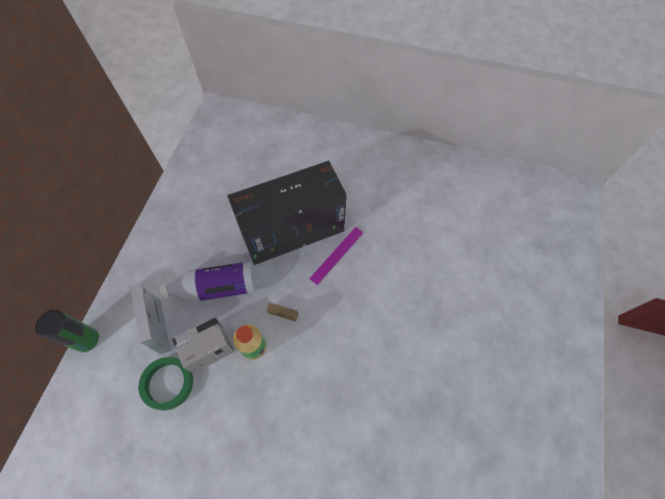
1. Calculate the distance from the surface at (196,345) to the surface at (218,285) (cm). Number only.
13.0
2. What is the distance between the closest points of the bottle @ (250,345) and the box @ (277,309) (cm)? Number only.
5.0
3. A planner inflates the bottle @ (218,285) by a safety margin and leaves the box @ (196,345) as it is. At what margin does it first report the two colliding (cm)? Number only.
5.3
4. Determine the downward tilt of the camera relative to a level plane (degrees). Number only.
65
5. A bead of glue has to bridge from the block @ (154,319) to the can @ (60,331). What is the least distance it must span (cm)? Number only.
11.3
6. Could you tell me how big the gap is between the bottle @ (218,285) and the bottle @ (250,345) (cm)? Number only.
8.2
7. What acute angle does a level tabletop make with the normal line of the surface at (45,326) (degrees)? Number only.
90
